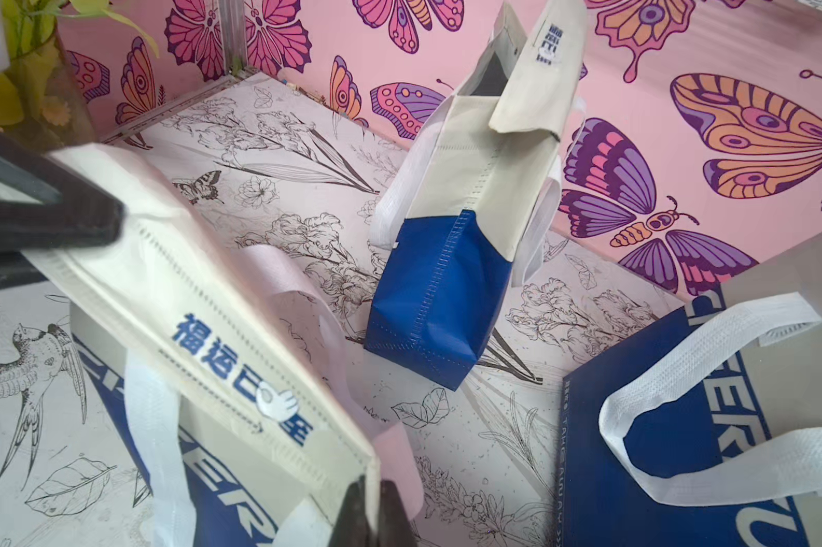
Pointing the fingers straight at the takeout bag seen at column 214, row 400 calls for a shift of 4.8 cm left and 1.6 cm up.
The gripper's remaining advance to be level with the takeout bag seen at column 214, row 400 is 2.0 cm.
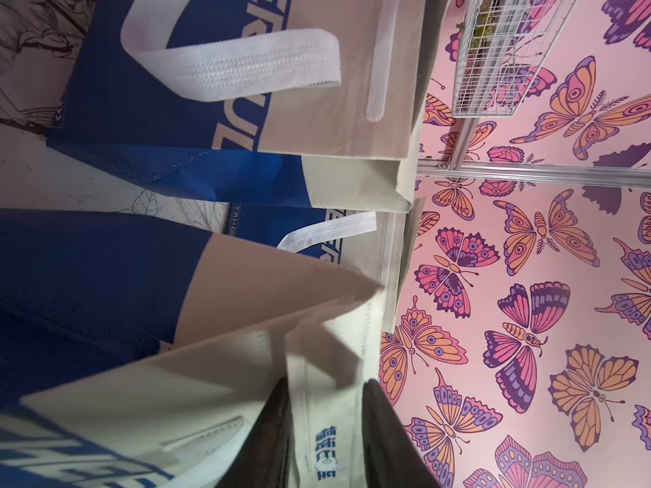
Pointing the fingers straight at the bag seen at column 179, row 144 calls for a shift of 9.6 cm left and 5.9 cm up.
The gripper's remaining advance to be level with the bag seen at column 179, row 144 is 12.0 cm.
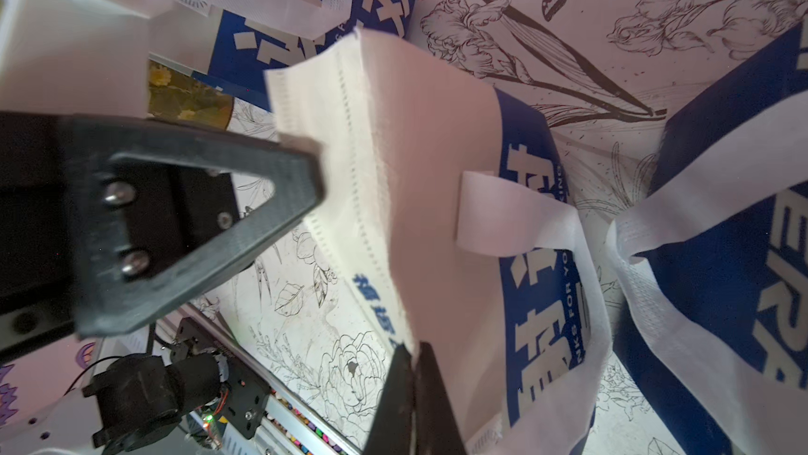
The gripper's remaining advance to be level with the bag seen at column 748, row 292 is 4.4 cm.
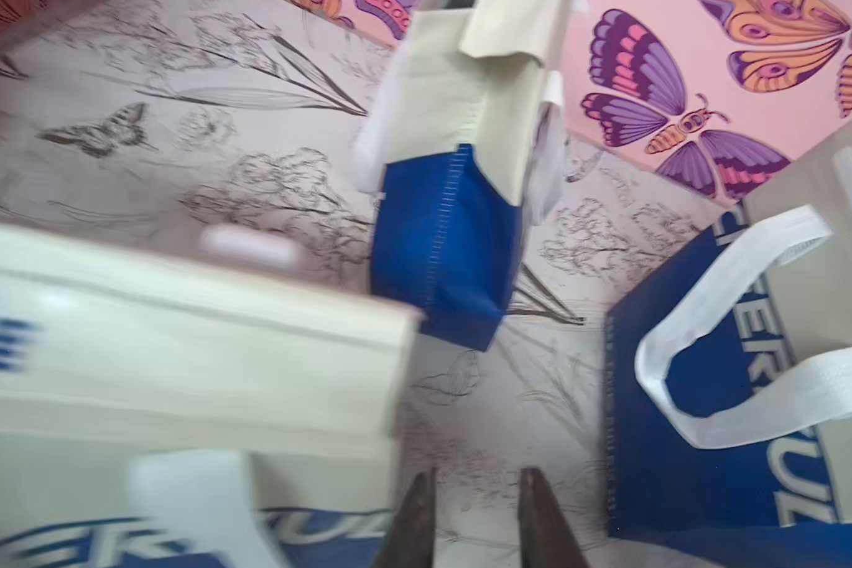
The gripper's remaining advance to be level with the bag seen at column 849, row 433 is 8.1 cm.
